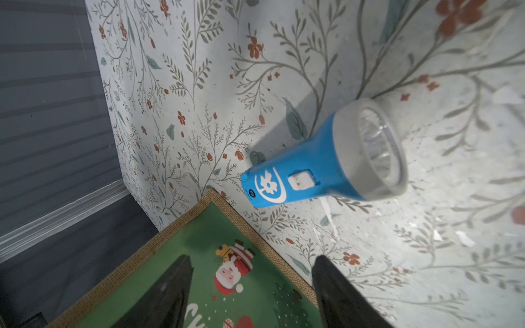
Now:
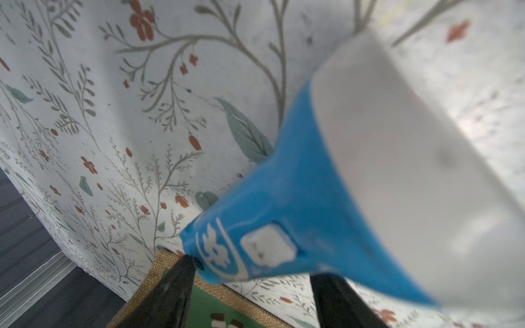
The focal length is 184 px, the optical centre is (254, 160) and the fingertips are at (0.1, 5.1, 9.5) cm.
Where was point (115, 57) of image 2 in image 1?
[230, 60]
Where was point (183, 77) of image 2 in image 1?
[267, 82]
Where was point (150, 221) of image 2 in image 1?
[210, 165]
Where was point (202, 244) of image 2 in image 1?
[259, 181]
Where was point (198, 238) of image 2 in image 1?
[257, 178]
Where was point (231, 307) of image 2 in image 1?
[249, 240]
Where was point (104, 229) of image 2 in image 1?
[169, 166]
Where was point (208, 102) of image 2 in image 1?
[277, 98]
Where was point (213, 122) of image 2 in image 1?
[277, 110]
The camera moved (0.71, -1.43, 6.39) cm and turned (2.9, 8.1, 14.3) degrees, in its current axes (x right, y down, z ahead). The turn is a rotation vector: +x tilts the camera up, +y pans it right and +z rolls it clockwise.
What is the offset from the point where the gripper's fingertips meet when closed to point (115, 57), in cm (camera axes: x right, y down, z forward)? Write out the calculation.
Match in image 1: (230, 60)
Lens distortion: small
Corrected for the turn = (230, 60) rotated by (-2.9, -8.1, -14.3) degrees = (181, 80)
Parallax in x = 181 − 115 = 66 px
Pixels from centre = 181 − 254 = -73 px
Depth = (focal length × move right − pixels from centre × move ahead) ÷ parallax = (184 × 0.71 − (-73) × 6.39) ÷ 66 = (130.64 − (-466.47)) ÷ 66 = 597.11 ÷ 66 = 9.0 cm
Right of the camera ≈ -6.8 cm
Down from the camera ≈ -4.8 cm
Offset = (right, down, depth) − fingertips = (-6.8, -4.8, 9.0) − (0.1, 5.1, 9.5) = (-6.9, -9.9, -0.5) cm
Between the fingers? no
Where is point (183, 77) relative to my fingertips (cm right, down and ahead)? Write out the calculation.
Match in image 1: (267, 82)
Lens distortion: small
Corrected for the turn = (267, 82) rotated by (-2.9, -8.1, -14.3) degrees = (223, 95)
Parallax in x = 223 − 183 = 40 px
Pixels from centre = 223 − 254 = -31 px
Depth = (focal length × move right − pixels from centre × move ahead) ÷ parallax = (184 × 0.71 − (-31) × 6.39) ÷ 40 = (130.64 − (-198.09)) ÷ 40 = 328.73 ÷ 40 = 8.2 cm
Right of the camera ≈ -3.2 cm
Down from the camera ≈ -3.5 cm
Offset = (right, down, depth) − fingertips = (-3.2, -3.5, 8.2) − (0.1, 5.1, 9.5) = (-3.3, -8.6, -1.3) cm
Between the fingers? no
